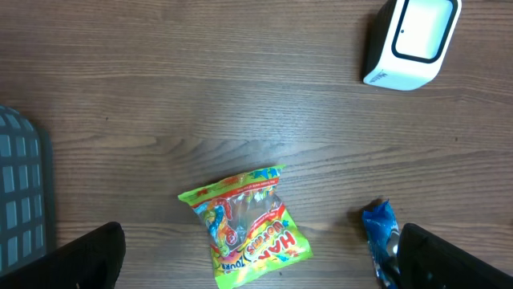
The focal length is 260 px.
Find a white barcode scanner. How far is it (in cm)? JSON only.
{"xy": [415, 22], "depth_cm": 33.7}
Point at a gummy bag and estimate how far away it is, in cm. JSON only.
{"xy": [259, 244], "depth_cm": 35.5}
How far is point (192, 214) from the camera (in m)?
0.38
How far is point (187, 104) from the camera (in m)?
0.38
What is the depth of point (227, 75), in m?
0.39
